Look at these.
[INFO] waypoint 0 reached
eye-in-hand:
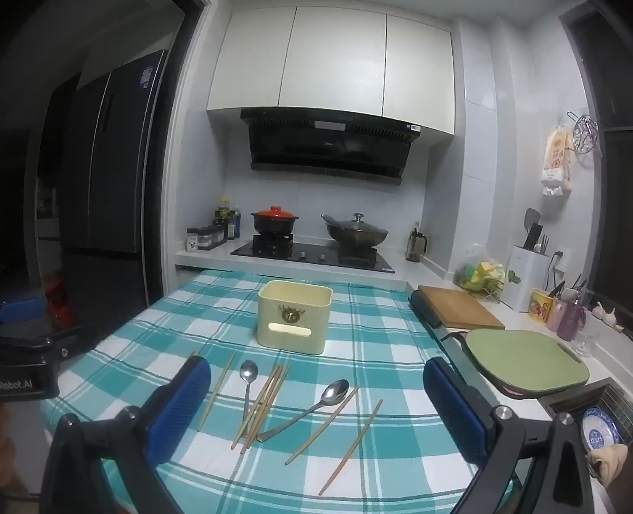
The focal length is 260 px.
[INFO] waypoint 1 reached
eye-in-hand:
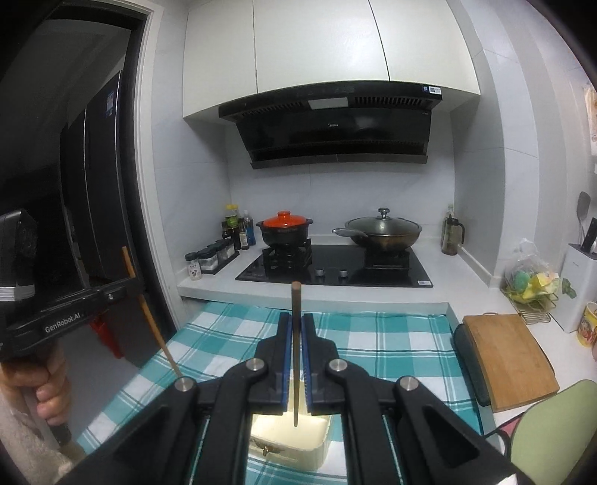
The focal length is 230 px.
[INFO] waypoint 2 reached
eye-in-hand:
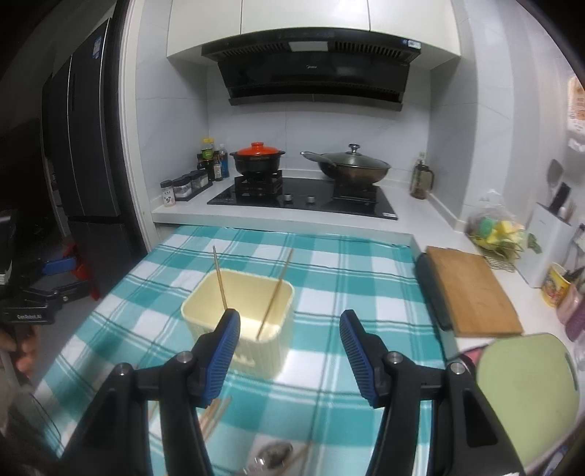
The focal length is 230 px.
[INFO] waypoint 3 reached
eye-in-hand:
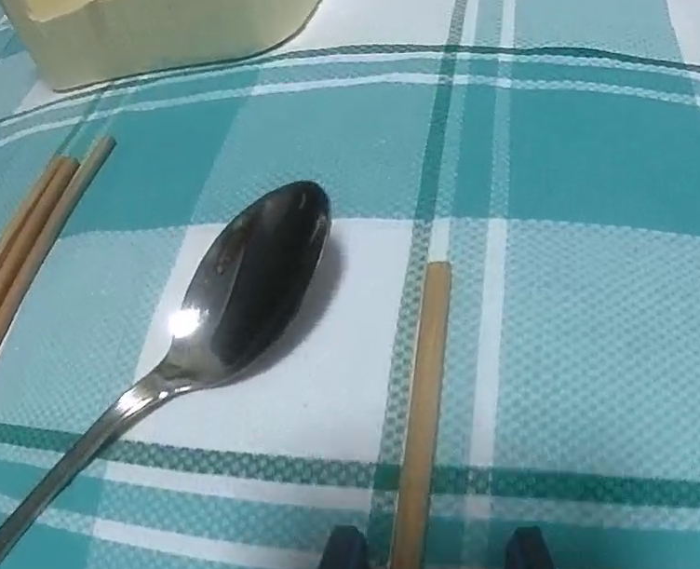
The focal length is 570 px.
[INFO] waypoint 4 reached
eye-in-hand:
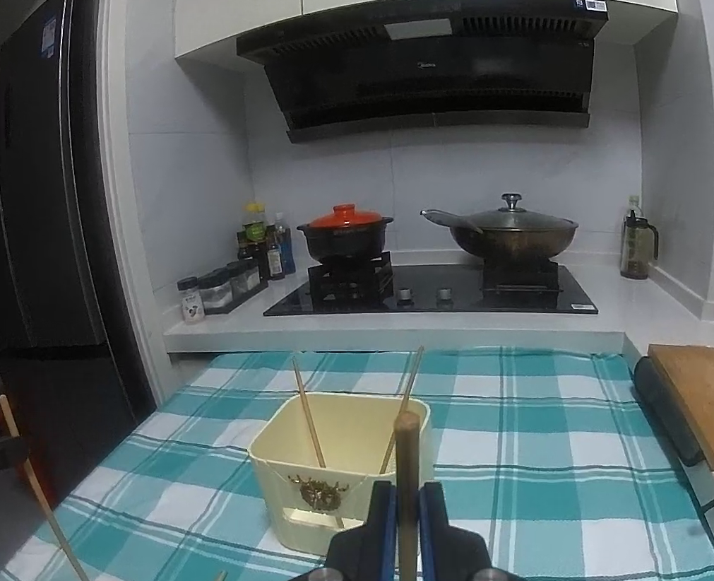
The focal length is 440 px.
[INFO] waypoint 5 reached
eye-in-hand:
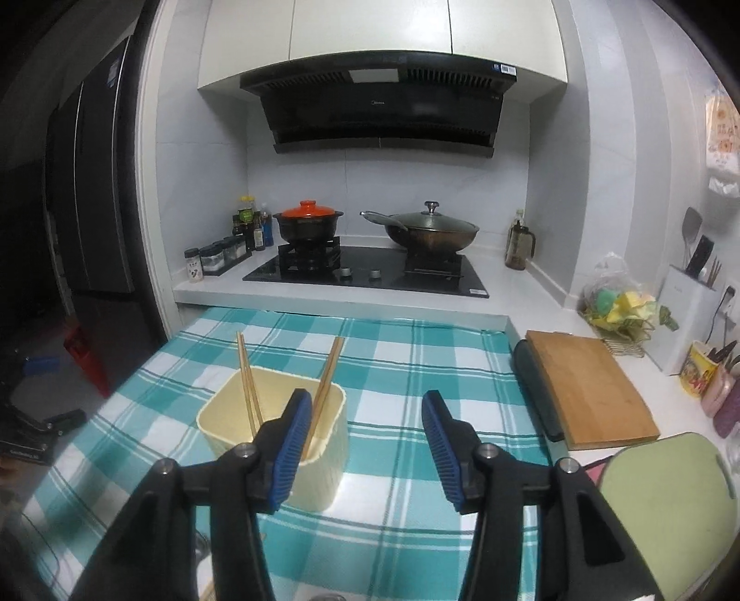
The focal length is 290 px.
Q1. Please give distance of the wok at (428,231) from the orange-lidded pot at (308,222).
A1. 386 millimeters

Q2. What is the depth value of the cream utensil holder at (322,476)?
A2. 271 millimeters

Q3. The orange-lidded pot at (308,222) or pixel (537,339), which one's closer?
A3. pixel (537,339)

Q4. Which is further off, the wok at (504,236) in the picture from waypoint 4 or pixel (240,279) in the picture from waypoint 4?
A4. pixel (240,279) in the picture from waypoint 4

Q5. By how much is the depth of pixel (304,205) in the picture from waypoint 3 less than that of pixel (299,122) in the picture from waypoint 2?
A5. 902 millimeters

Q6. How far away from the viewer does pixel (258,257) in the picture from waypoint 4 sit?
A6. 1324 millimeters

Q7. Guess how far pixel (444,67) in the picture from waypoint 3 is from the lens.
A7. 213 millimeters

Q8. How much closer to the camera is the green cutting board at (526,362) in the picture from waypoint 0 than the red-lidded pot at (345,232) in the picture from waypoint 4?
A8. 647 millimeters

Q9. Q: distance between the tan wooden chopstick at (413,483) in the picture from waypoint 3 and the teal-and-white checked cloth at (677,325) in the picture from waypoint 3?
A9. 81 millimeters

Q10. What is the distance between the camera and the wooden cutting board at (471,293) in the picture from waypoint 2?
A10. 380 millimeters

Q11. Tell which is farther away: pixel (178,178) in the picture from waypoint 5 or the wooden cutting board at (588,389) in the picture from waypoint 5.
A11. pixel (178,178) in the picture from waypoint 5

